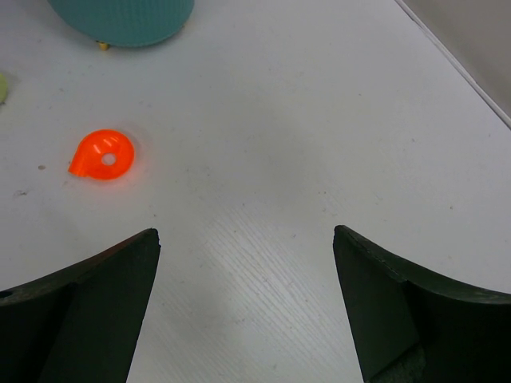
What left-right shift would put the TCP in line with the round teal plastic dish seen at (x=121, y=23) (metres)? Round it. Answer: Left by 0.12 metres
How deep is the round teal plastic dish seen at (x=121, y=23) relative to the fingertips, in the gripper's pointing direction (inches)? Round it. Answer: 9 inches
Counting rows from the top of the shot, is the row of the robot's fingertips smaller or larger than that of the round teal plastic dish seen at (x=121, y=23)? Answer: Larger
